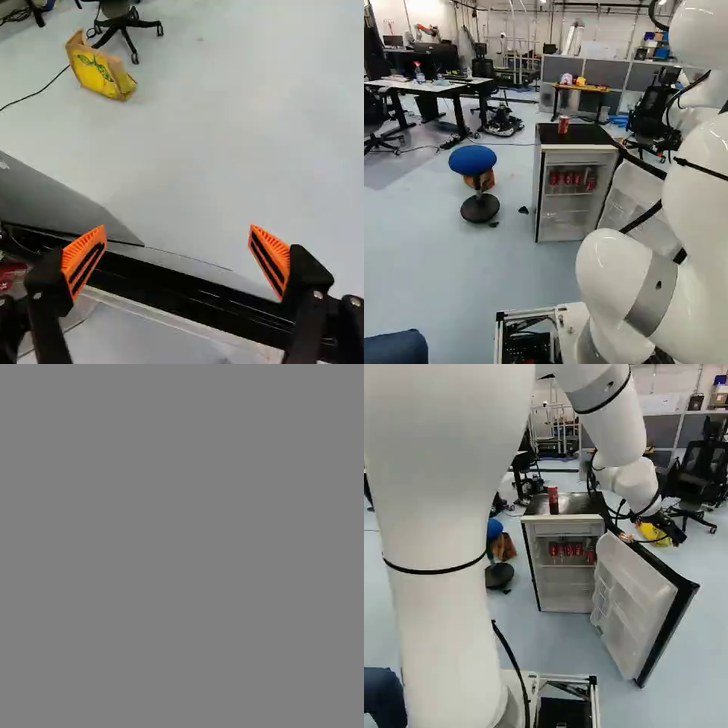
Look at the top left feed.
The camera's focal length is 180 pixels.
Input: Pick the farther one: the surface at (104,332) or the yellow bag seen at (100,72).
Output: the yellow bag seen at (100,72)
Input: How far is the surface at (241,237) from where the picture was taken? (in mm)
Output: 965mm
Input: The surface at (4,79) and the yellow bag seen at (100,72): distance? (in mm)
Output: 1107mm
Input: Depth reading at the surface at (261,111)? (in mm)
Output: 1257mm
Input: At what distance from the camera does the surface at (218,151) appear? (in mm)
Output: 1164mm
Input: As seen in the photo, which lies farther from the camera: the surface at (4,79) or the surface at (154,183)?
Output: the surface at (4,79)
